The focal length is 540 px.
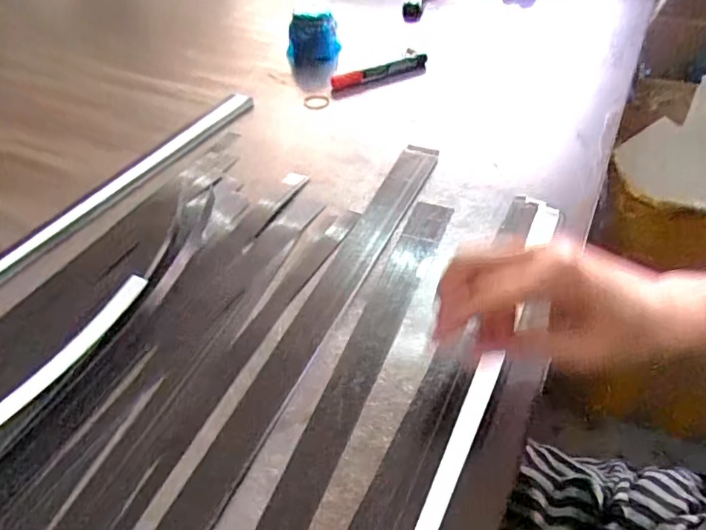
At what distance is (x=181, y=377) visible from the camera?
0.345m

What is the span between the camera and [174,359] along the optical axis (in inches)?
13.86

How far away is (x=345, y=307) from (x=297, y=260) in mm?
66

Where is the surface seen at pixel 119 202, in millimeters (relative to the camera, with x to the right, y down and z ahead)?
(-212, -56, 487)

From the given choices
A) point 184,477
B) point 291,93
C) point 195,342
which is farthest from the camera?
point 291,93

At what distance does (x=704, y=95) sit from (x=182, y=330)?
1.120 meters

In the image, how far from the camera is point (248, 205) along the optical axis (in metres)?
0.481

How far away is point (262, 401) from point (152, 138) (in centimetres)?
39.1

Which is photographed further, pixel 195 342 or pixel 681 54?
pixel 681 54

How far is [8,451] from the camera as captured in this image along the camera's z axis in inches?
12.01

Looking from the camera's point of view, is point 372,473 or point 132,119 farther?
point 132,119

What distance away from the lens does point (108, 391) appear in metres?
0.333

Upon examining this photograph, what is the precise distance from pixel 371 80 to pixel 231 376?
1.482 ft

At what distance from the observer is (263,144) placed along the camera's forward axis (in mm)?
557

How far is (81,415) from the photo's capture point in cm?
32.3

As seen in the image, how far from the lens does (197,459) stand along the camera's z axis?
0.296 m

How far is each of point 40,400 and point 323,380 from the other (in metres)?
0.174

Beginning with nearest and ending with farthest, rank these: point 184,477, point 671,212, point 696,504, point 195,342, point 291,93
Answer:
point 184,477 < point 195,342 < point 696,504 < point 291,93 < point 671,212

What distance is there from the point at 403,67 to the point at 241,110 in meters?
0.223

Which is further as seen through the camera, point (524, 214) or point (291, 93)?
point (291, 93)

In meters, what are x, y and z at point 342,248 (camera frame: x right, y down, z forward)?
(-0.008, -0.013, 0.424)

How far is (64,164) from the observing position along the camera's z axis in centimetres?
55.3

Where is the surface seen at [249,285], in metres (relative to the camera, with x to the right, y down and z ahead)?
(-0.078, 0.015, 0.406)
